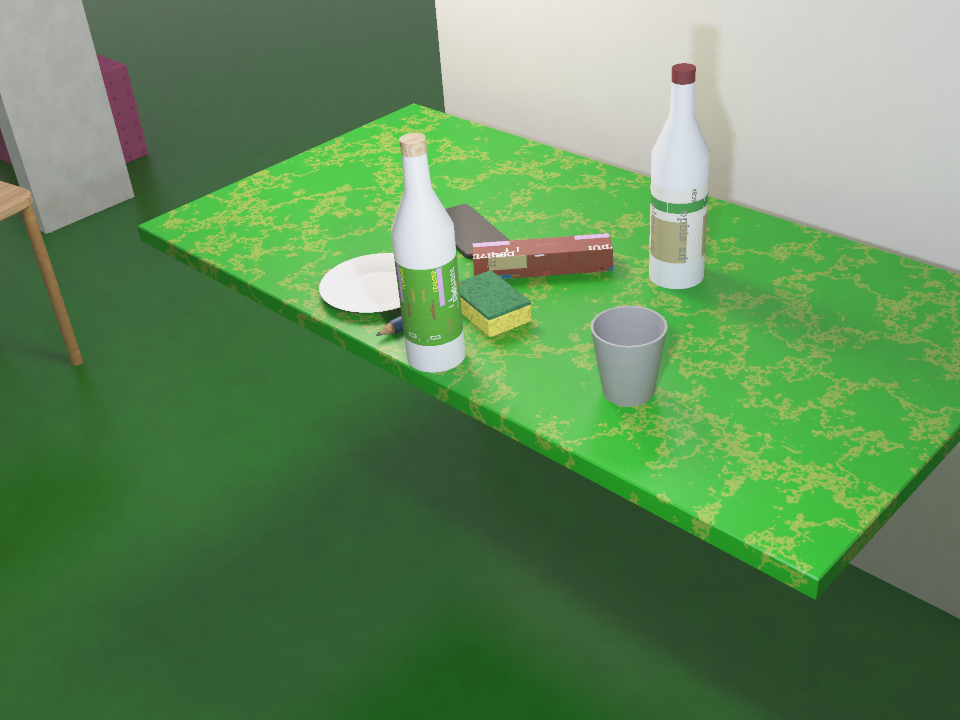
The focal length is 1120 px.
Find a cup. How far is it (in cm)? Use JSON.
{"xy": [628, 364], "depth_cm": 128.8}
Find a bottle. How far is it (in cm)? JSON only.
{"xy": [679, 190], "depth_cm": 145.9}
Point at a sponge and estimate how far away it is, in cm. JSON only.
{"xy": [493, 304], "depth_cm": 148.0}
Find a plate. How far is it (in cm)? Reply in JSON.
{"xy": [362, 284], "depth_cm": 160.5}
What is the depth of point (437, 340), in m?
1.39
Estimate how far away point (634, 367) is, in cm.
129.1
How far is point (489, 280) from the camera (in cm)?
153.2
